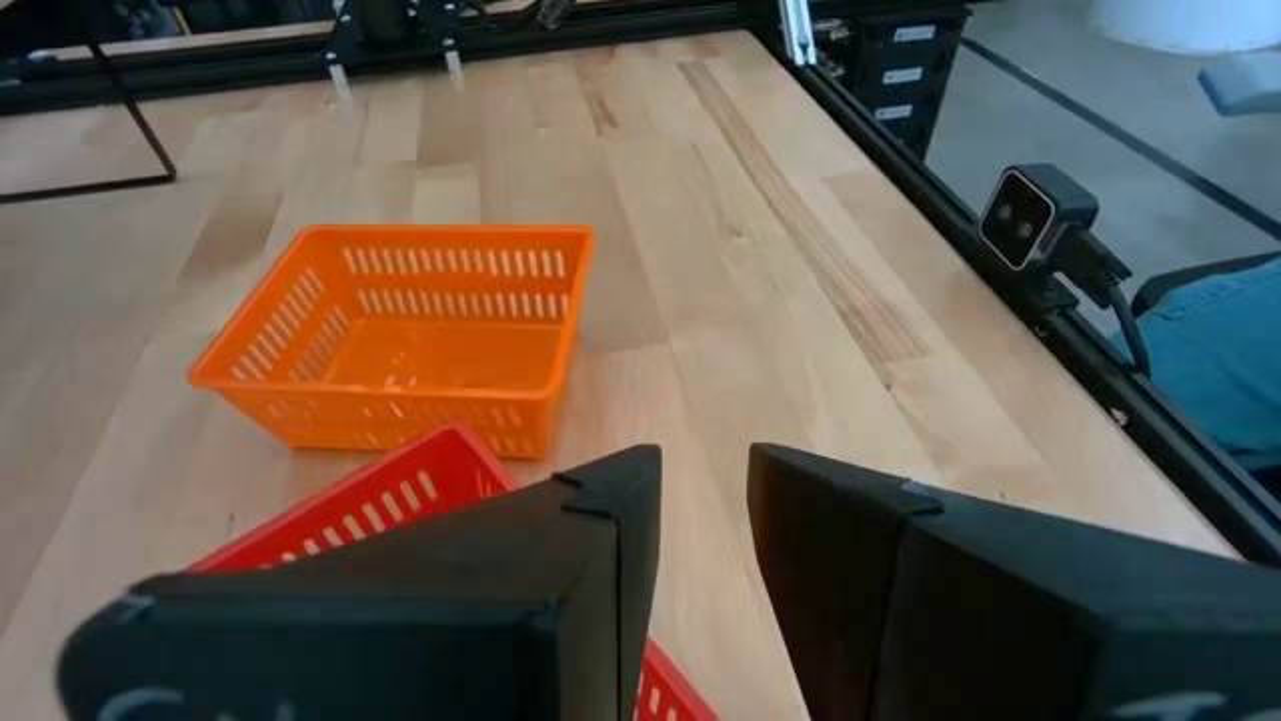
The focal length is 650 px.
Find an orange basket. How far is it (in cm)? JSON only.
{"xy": [401, 329], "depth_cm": 36.5}
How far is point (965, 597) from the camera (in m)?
0.052
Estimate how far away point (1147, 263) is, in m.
1.753
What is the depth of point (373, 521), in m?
0.229
